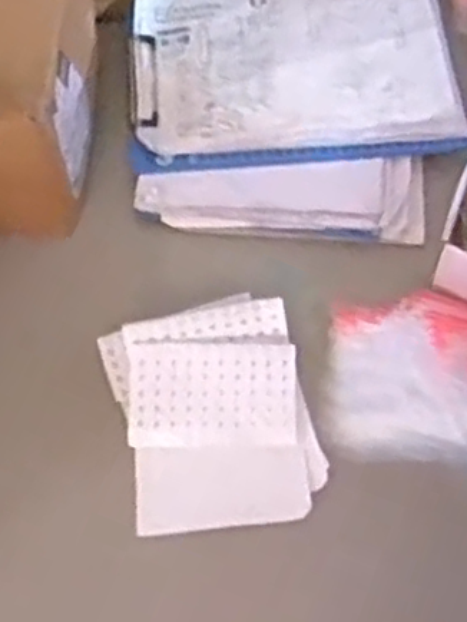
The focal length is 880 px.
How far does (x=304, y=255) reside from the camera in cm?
77.0

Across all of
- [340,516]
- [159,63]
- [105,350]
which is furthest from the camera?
[159,63]

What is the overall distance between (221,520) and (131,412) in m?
0.107

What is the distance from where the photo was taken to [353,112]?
794mm

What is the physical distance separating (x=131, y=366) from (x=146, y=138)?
0.790 ft

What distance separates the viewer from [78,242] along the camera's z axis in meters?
0.759

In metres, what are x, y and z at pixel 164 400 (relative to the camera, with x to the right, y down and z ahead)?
(-0.052, 0.068, 0.663)

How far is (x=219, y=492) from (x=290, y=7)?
0.492 m

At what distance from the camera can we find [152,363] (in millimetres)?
670

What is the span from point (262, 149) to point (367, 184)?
98 millimetres

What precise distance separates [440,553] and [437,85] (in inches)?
16.93

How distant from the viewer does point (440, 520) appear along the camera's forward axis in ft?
2.041

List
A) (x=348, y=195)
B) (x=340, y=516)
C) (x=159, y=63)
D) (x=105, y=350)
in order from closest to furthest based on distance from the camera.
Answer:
(x=340, y=516)
(x=105, y=350)
(x=348, y=195)
(x=159, y=63)

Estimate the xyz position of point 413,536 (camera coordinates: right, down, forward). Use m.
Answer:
(0.129, 0.163, 0.619)

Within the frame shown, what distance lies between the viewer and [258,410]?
66.0 cm

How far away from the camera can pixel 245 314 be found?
0.688 meters

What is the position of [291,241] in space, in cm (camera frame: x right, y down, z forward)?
(5.1, -6.0, 76.7)

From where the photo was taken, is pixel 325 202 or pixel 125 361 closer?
pixel 125 361

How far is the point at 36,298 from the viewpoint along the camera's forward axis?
71.0 cm

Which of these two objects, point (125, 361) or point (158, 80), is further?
point (158, 80)

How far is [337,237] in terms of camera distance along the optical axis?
760 millimetres

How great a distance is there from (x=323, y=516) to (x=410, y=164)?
33.3 cm

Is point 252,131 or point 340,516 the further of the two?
point 252,131
